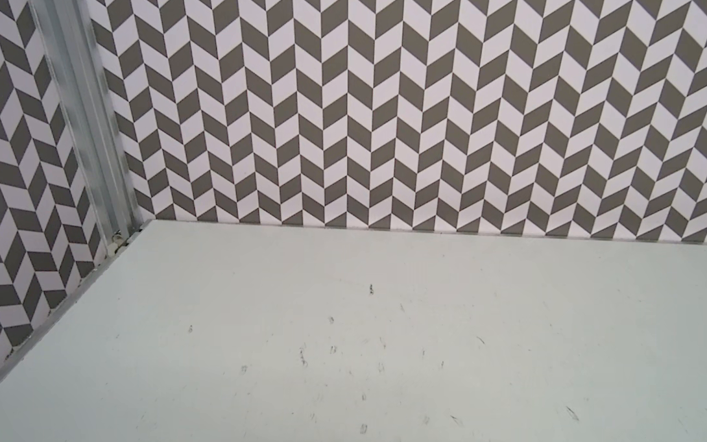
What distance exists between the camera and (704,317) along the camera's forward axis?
34.9 centimetres

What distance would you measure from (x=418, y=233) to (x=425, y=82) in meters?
0.141

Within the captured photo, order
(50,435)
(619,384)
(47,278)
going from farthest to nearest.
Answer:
(47,278) → (619,384) → (50,435)

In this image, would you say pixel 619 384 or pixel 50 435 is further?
pixel 619 384

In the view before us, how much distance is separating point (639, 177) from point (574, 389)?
0.277 meters

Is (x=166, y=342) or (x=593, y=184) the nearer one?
(x=166, y=342)

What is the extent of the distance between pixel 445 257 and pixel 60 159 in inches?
15.33

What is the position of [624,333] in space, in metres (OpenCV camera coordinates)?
(0.209, 0.082, 0.332)

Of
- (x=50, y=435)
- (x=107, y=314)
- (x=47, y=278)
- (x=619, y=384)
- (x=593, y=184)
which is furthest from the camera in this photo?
(x=593, y=184)

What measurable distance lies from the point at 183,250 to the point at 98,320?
0.341 feet

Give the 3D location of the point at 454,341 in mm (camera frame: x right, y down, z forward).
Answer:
(76, 86, 321)

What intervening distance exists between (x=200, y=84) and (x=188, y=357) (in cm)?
27.2

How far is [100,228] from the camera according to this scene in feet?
1.610

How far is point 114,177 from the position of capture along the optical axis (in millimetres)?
471

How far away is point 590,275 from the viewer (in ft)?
1.305

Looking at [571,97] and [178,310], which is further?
[571,97]

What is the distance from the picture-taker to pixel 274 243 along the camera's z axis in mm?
436

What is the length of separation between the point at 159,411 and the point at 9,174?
0.250 metres

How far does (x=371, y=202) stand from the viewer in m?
0.495

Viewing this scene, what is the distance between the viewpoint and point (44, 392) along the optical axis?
273mm

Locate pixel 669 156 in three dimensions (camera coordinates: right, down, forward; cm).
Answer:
(32.2, -6.1, 45.1)

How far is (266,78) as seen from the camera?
17.67 inches

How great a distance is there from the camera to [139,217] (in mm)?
516
